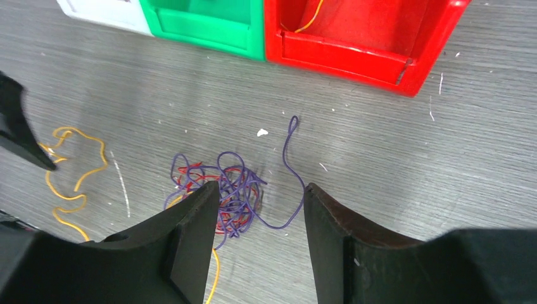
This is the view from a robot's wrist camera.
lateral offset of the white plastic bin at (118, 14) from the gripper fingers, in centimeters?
My estimate is 14.1 cm to the left.
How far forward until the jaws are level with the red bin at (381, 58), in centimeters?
Roughly 8.9 cm ahead of the tips.
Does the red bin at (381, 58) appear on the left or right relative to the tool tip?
Easy: right.
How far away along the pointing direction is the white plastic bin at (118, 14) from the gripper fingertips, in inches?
I'd say 7.7 in.
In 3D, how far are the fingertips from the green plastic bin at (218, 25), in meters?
Distance is 0.153 m.
